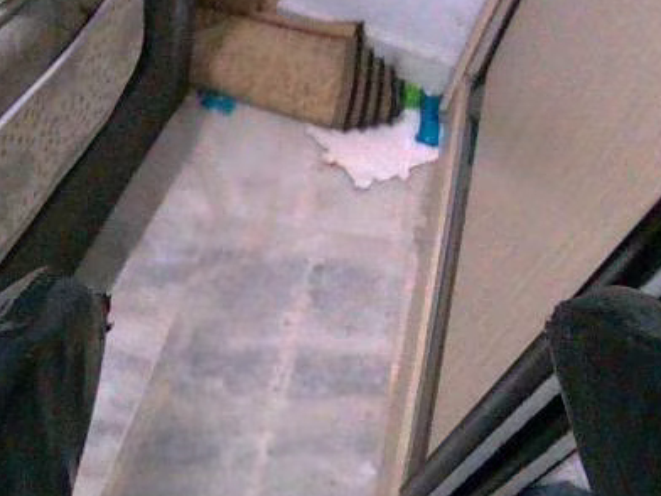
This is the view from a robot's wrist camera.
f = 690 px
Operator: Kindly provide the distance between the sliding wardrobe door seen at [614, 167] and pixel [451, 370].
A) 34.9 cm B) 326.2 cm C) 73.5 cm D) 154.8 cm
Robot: A)
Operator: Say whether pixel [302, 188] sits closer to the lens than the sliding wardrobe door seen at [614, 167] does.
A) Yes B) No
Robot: B)
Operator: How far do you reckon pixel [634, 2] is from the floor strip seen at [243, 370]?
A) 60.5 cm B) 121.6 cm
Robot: A)
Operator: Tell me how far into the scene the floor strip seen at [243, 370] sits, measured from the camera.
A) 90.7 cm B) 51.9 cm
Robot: A)
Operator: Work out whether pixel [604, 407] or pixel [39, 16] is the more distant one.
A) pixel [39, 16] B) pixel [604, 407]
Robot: A)
